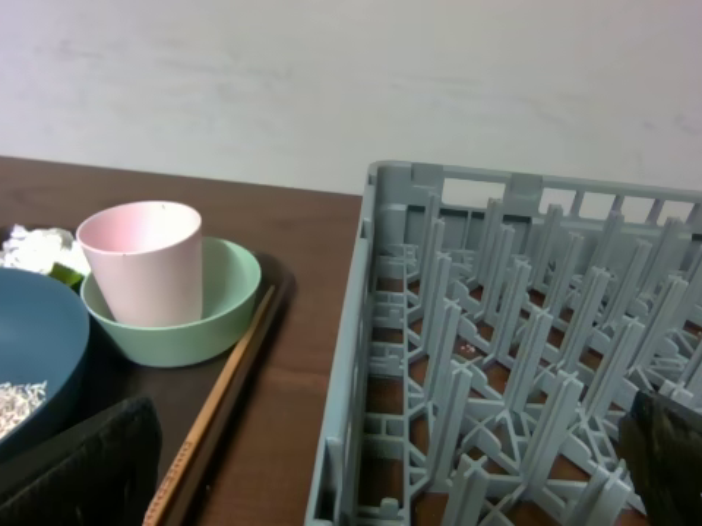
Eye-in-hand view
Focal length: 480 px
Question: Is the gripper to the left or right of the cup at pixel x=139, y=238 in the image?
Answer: Right

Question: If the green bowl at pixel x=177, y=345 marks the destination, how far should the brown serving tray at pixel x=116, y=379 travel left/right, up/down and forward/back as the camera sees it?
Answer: Right by 4.3 centimeters; up by 2.3 centimeters; back by 0.5 centimeters

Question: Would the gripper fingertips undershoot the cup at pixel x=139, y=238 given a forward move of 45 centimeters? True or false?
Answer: False

